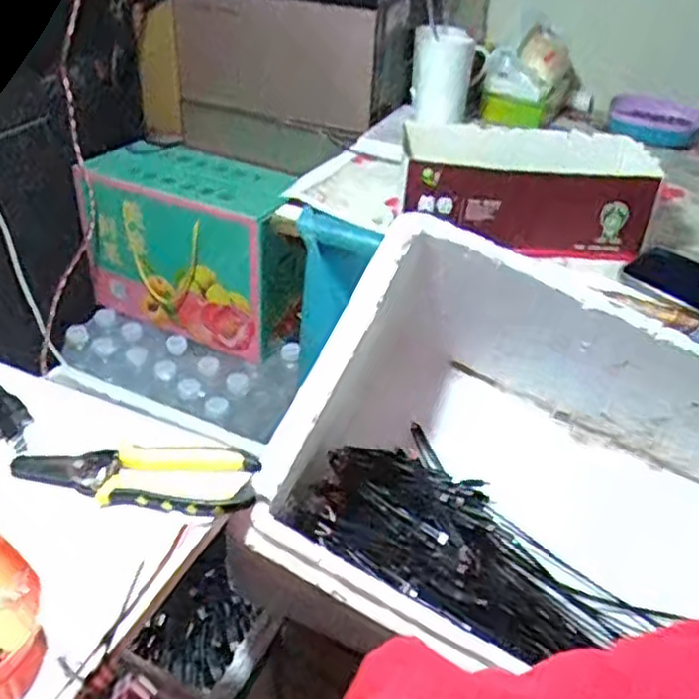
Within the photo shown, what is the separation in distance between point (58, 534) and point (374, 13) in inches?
29.32

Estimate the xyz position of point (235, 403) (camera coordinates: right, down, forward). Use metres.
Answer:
(-0.167, 0.079, 1.090)

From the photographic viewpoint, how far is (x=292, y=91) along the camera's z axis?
104.9 centimetres

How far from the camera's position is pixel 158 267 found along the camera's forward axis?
42.98 inches

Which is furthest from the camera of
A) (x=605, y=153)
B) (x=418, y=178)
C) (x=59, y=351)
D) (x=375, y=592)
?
(x=59, y=351)

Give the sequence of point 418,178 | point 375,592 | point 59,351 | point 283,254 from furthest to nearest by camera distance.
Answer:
point 59,351, point 283,254, point 418,178, point 375,592

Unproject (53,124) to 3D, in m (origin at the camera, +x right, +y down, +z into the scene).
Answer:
(-0.405, -0.308, 1.025)

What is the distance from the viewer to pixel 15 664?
40.3cm

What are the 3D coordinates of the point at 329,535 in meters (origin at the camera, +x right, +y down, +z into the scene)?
(-0.017, 0.152, 0.614)

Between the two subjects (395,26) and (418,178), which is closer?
(418,178)

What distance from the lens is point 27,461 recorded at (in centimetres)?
52.3

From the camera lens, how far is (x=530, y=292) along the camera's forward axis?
68.3 centimetres

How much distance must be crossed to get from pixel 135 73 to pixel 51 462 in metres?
0.805

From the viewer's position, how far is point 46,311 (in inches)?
42.17

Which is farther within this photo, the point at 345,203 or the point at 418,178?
the point at 345,203

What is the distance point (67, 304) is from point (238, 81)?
444mm

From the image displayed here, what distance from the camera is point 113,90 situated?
106.6cm

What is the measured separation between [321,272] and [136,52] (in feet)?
1.867

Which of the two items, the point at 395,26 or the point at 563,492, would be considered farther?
the point at 395,26

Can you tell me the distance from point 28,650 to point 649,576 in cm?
64.6

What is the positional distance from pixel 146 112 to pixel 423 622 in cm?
92.9

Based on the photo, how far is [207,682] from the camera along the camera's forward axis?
0.855m

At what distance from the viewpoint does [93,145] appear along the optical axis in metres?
1.065
